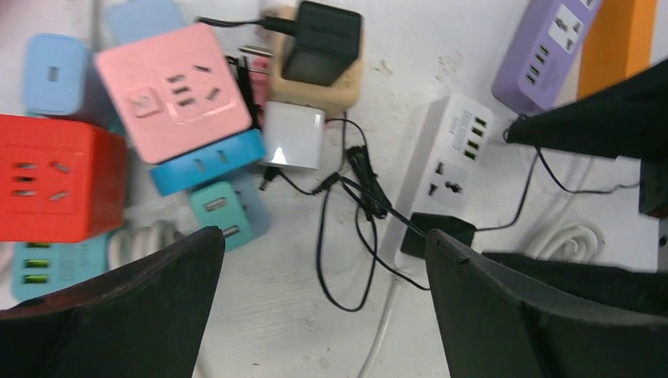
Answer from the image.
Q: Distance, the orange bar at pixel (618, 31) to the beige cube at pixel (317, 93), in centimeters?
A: 33.0 centimeters.
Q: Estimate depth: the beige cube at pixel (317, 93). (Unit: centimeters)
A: 23.4 centimeters.
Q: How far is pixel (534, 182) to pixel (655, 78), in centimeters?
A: 20.8 centimeters.
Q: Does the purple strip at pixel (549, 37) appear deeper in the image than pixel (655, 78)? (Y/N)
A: Y.
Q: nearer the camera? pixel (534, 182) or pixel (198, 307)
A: Pixel (198, 307).
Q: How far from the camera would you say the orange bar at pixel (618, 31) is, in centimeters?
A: 35.9 centimeters.
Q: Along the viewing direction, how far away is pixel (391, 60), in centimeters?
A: 32.9 centimeters.
